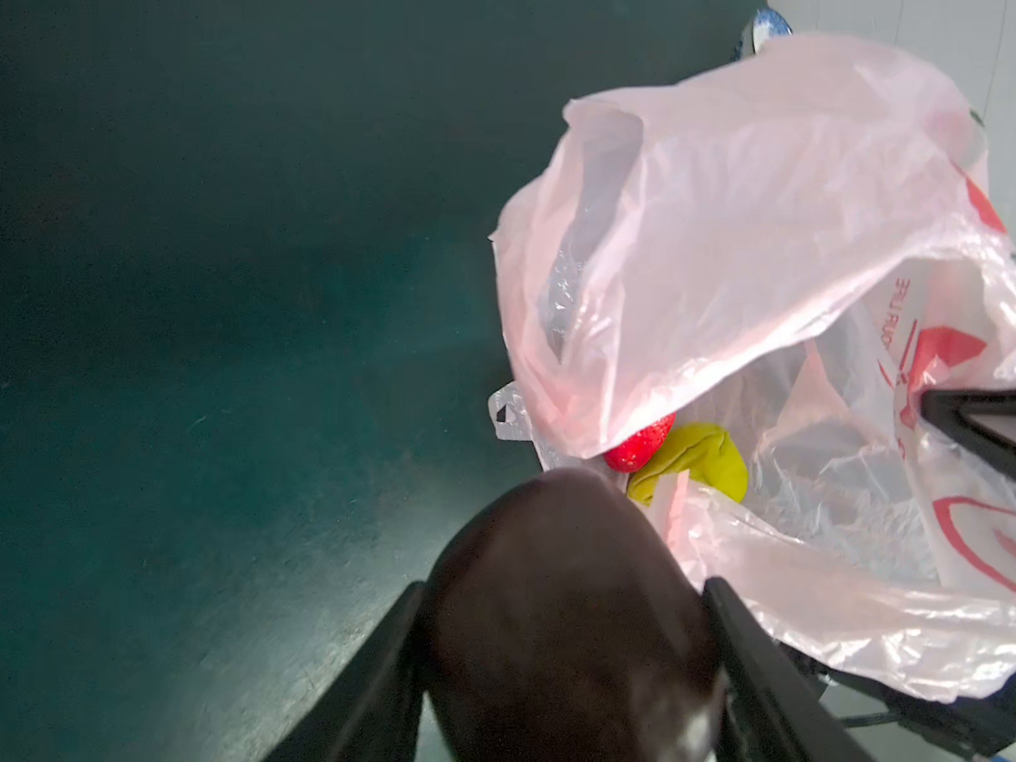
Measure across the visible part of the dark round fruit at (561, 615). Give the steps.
Real size ≈ 5.2 cm
Opposite edges: (423, 615), (708, 615)
Size in pixels = 708 − 423 = 285 px
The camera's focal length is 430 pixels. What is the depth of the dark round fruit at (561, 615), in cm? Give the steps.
Depth = focal length × real size / size in pixels = 430 × 5.2 / 285 = 7.8 cm
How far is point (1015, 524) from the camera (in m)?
0.182
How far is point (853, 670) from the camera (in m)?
0.155
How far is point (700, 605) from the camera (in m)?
0.080
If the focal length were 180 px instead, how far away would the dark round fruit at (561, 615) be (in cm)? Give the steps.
Depth = focal length × real size / size in pixels = 180 × 5.2 / 285 = 3.3 cm
